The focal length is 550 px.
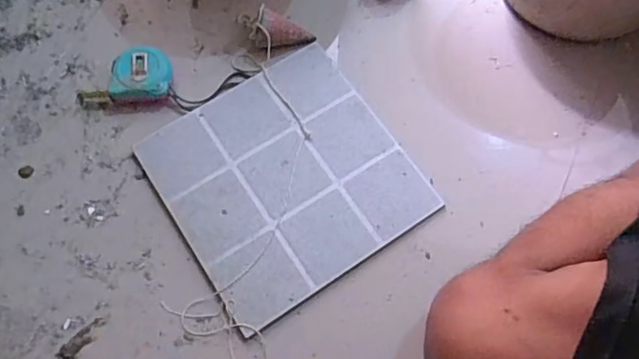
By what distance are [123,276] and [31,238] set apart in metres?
0.11

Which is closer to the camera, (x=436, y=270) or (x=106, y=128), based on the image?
(x=436, y=270)

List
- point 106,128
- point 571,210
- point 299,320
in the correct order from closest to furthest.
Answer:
point 571,210 → point 299,320 → point 106,128

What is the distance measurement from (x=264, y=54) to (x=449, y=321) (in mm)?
377

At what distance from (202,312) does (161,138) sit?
0.20 metres

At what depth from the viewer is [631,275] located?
42.4 centimetres

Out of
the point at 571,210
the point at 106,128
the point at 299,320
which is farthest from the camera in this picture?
the point at 106,128

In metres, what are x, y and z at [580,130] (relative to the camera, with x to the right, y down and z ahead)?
(0.298, -0.056, 0.625)

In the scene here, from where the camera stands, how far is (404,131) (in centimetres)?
61.7

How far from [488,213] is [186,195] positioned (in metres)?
0.33

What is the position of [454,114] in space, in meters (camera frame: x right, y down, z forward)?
(0.157, -0.075, 0.633)

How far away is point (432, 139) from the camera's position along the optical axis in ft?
2.02

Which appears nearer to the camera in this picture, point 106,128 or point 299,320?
point 299,320

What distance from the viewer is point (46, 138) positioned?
0.63 meters

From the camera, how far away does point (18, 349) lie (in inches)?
21.51

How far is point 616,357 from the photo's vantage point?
40.1cm

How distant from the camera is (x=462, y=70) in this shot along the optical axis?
657mm

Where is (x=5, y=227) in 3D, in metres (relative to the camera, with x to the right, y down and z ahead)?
(-0.339, 0.052, 0.590)

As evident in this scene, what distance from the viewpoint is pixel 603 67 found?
64.5cm

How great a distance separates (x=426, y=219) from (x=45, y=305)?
15.96 inches

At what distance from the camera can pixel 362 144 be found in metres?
0.61

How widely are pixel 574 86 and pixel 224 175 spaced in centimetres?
42.4

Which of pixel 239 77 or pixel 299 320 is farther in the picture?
pixel 239 77
